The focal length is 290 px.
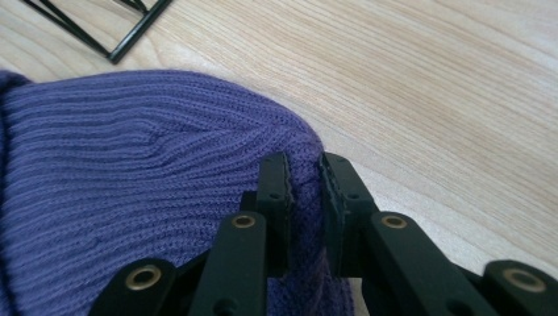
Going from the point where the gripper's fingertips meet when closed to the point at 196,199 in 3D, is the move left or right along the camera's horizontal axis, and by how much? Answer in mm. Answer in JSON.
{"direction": "left", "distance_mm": 41}

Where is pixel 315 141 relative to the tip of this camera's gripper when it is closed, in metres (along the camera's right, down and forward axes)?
(0.006, -0.013, 0.007)

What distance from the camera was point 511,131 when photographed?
0.123 m

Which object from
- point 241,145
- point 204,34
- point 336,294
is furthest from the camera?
point 204,34

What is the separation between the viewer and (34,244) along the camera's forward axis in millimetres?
113

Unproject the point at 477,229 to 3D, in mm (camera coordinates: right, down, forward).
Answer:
(81, 29, 116)

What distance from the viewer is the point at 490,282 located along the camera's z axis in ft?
0.177

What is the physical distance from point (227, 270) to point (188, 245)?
5.3cm

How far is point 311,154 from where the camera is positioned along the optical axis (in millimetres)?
109

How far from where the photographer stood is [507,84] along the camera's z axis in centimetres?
12.9

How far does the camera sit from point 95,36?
0.554 feet

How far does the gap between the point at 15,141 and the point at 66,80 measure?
3.9 centimetres

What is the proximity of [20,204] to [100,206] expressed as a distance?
0.039 meters

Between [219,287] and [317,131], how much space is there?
0.096 meters

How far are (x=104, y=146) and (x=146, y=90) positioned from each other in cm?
3.3

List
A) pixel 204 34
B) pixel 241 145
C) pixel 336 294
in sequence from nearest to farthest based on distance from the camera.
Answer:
pixel 336 294
pixel 241 145
pixel 204 34

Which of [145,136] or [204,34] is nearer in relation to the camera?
[145,136]

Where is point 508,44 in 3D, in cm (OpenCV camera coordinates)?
(10.9, -5.4, 13.4)

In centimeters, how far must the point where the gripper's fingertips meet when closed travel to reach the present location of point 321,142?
2.3

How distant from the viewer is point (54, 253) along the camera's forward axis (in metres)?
0.109

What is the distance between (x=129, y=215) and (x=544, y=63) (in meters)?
0.192

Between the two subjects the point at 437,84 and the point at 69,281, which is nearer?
the point at 69,281

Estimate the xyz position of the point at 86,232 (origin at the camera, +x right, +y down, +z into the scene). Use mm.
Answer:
(-75, 29, 111)

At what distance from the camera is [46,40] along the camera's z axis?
0.573ft

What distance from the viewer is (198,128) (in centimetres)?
12.5

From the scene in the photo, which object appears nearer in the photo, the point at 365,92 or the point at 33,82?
the point at 365,92

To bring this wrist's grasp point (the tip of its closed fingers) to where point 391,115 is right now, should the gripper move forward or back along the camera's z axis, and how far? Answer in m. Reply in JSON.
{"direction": "forward", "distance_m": 0.020}
